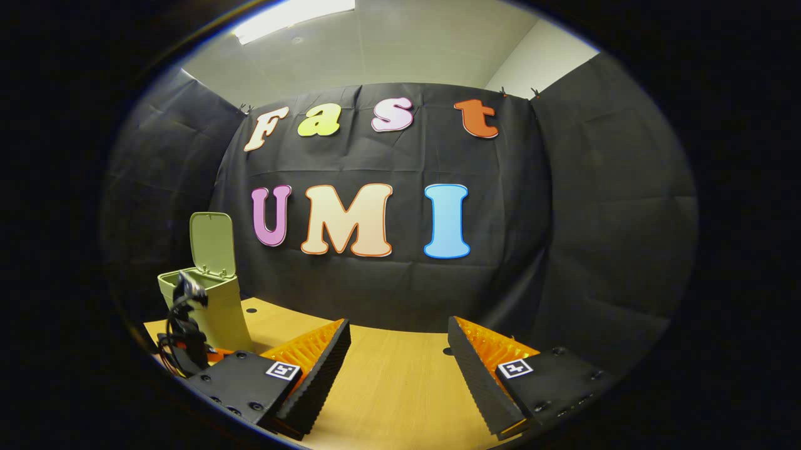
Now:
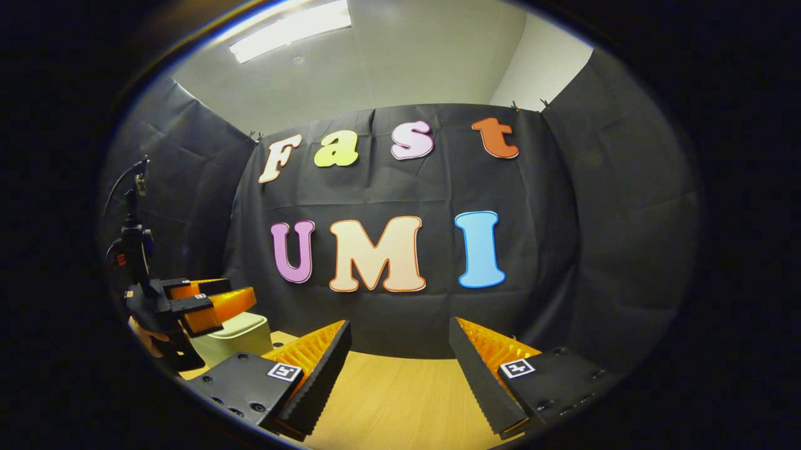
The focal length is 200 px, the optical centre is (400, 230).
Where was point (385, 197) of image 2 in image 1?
[361, 165]
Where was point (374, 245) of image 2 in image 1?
[345, 209]
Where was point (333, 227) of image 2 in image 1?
[308, 192]
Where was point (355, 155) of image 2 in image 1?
[337, 126]
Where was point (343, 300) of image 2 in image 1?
[313, 263]
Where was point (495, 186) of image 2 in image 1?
[468, 162]
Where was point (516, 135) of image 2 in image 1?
[498, 118]
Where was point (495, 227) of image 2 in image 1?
[464, 200]
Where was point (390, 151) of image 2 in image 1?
[371, 124]
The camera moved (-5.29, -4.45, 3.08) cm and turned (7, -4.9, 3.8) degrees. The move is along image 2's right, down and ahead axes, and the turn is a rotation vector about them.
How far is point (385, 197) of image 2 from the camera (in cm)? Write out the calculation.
Same point in image 1: (361, 165)
Lens distortion: too large to triangulate
Estimated depth ≈ 77.5 cm
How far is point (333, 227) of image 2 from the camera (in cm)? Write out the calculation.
Same point in image 1: (308, 192)
Lens distortion: too large to triangulate
Estimated depth ≈ 77.6 cm
